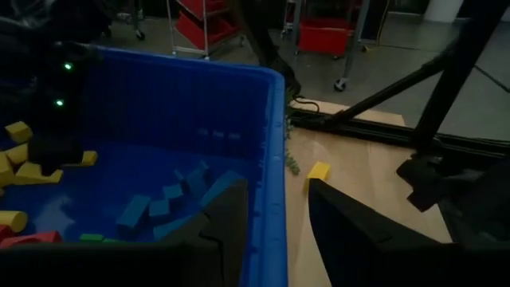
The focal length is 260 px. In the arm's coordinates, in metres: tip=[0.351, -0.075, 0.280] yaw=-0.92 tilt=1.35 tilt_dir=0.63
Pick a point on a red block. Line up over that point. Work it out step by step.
Red block: at (50, 236)
Going straight down, the gripper lands: below the picture
Error right in the picture ≈ -0.270 m
Error up in the picture ≈ 0.141 m
Picture right, in the arm's axes = (cos(yaw), sin(yaw)) = (cos(-0.92), sin(-0.92)) = (0.606, -0.796)
Picture up, in the arm's axes = (-sin(yaw), cos(yaw)) = (0.796, 0.606)
Move = error right · picture right + error up · picture up = -0.270 · (0.606, -0.796) + 0.141 · (0.796, 0.606) = (-0.051, 0.300) m
Goal = tip + move = (0.351, -0.075) + (-0.051, 0.300) = (0.300, 0.225) m
Length of the move = √((-0.051)² + 0.300²) = 0.304 m
Lined up already (within 0.02 m)? 0.304 ≥ 0.02, so no
